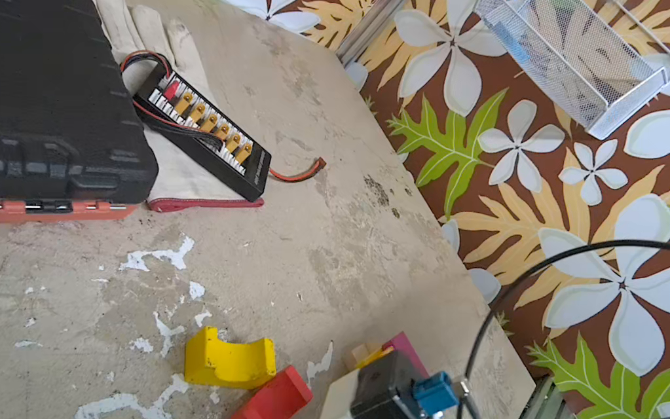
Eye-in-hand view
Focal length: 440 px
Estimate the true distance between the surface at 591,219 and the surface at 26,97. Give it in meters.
About 0.755 meters.
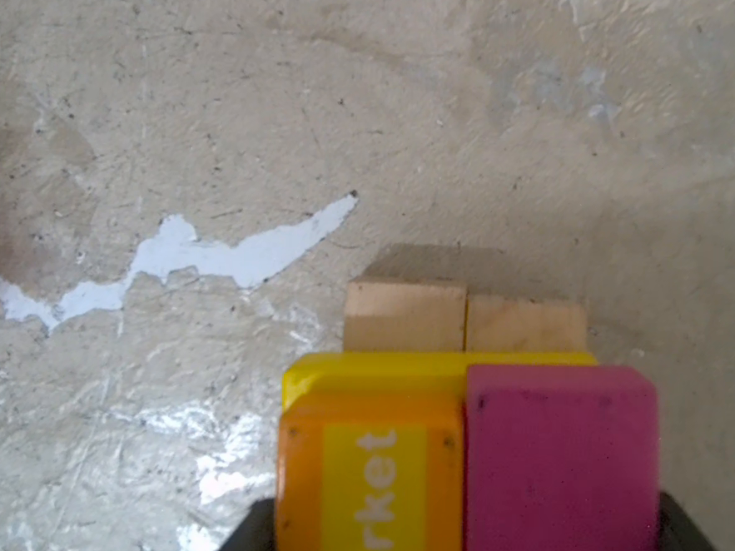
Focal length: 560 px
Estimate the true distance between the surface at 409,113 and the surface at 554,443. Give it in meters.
About 0.075 meters.
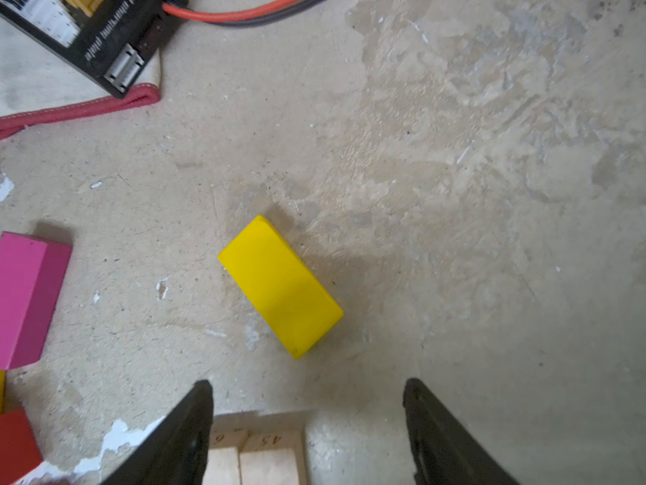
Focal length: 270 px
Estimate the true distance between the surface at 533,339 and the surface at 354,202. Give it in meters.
About 0.098 meters.
